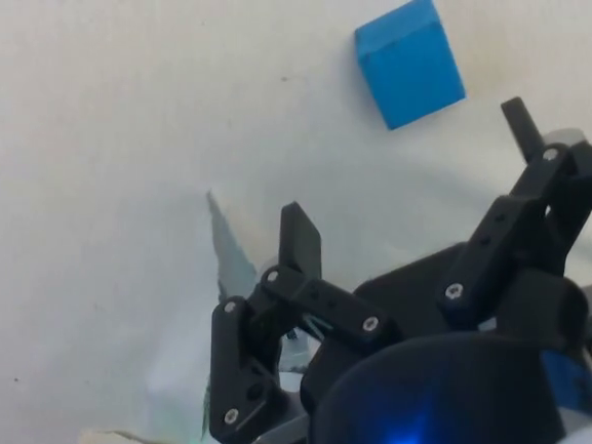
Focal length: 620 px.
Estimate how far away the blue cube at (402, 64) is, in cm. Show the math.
Real size ≈ 4.9 cm
Opposite edges: (366, 80), (449, 45)
Size in the image = √((449 - 366)² + (80 - 45)²) = 90 px
Depth = focal length × real size / size in the image = 620 × 4.9 / 90 = 33.8 cm
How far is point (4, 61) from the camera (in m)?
0.402
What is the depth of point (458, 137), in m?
0.429
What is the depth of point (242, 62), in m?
0.400
